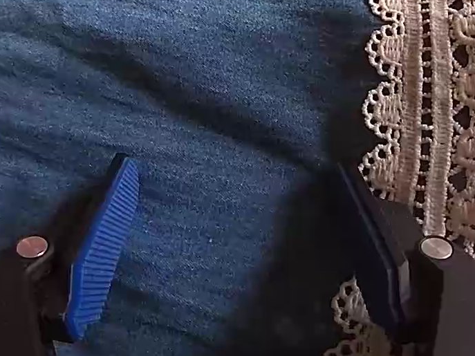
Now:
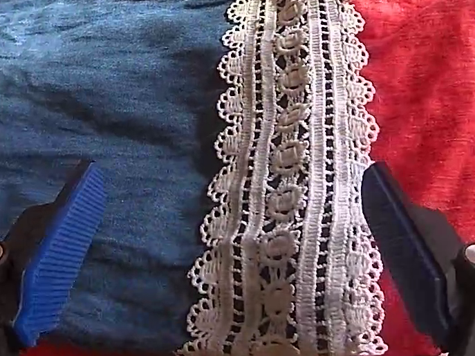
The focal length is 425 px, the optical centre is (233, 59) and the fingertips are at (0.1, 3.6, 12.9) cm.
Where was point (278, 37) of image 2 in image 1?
[456, 16]
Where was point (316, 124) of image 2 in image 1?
out of view
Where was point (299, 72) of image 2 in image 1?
out of view
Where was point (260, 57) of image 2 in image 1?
[430, 43]
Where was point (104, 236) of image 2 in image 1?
[172, 295]
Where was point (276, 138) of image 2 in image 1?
[457, 177]
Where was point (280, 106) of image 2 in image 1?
[458, 124]
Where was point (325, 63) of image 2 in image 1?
out of view
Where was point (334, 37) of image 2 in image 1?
out of view
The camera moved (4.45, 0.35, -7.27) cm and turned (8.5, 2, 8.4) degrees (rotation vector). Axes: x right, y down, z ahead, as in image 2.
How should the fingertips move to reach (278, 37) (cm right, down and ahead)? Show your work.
In image 1: (456, 16)
Lens distortion: too large to triangulate
Depth by eye ≈ 19.7 cm
Right of the camera = (x - centre x) * depth / focal length = (278 - 233) * 19.7 / 425 = 2.1 cm
Down from the camera = (y - centre y) * depth / focal length = (37 - 59) * 19.7 / 425 = -1.0 cm
From the fingertips = (right, down, depth) - fingertips = (2.1, -1.0, 19.7) - (0.1, 3.6, 12.9) = (2.0, -4.6, 6.8) cm
Would the fingertips close on that exact spot? no
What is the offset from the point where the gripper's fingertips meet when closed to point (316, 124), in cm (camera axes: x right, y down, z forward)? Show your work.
In image 1: out of view, so can't triangulate
Depth by eye ≈ 16.2 cm
Right of the camera = (x - centre x) * depth / focal length = (316 - 233) * 16.2 / 425 = 3.2 cm
Down from the camera = (y - centre y) * depth / focal length = (124 - 59) * 16.2 / 425 = 2.5 cm
From the fingertips = (right, down, depth) - fingertips = (3.2, 2.5, 16.2) - (0.1, 3.6, 12.9) = (3.1, -1.1, 3.3) cm
Would the fingertips close on that exact spot? no
